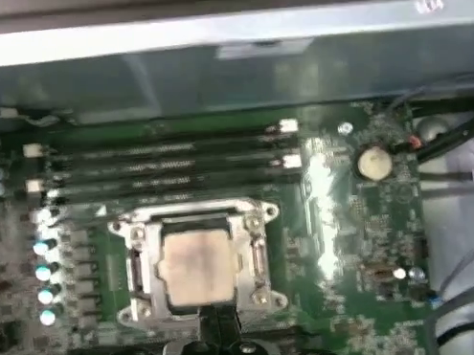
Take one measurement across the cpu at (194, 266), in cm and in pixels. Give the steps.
True size ≈ 4.6 cm
Edge pixels: (158, 273), (235, 260)
Size in pixels = √((235 − 158)² + (273 − 260)²) = 78 px
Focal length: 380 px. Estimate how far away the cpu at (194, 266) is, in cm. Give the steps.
Distance = focal length × true size / size in pixels = 380 × 4.6 / 78 = 22.4 cm
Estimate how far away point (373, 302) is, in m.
0.234
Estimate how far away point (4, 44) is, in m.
0.083
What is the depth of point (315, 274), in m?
0.234
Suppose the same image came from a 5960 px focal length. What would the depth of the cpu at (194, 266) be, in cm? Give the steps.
Distance = focal length × true size / size in pixels = 5960 × 4.6 / 78 = 351.5 cm
